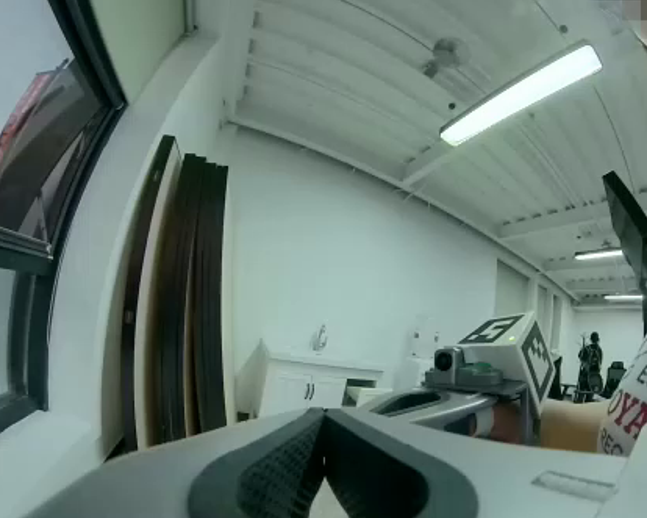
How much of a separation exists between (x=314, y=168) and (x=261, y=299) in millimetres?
1434

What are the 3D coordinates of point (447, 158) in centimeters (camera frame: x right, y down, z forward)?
(113.8, -95.3, 202.0)

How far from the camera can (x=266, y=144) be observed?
7.473 ft

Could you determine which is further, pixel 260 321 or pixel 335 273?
pixel 335 273

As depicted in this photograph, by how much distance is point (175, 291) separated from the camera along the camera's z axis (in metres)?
0.999

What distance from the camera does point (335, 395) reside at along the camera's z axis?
1616 mm

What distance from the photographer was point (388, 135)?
218.5 cm

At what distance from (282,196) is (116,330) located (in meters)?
1.767

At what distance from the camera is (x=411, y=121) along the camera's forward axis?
6.382ft

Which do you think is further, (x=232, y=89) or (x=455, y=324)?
(x=455, y=324)

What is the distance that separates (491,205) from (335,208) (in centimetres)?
217.1

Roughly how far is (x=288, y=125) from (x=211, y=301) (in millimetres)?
1923

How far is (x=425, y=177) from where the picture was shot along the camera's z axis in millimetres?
2651

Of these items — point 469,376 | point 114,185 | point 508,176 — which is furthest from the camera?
point 508,176

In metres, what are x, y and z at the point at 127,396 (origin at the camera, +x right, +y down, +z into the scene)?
(-0.861, 0.567, 0.728)

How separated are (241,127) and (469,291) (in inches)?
133.87

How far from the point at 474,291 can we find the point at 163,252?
11.569 ft

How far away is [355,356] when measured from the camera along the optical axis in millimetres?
2172

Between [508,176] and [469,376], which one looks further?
[508,176]

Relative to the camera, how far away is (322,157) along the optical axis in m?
2.476

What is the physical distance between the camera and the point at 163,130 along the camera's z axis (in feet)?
3.191

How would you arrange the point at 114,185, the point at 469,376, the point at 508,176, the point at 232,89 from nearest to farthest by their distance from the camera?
the point at 469,376, the point at 114,185, the point at 232,89, the point at 508,176

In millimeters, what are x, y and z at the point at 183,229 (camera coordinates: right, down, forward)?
(-681, -162, 1064)
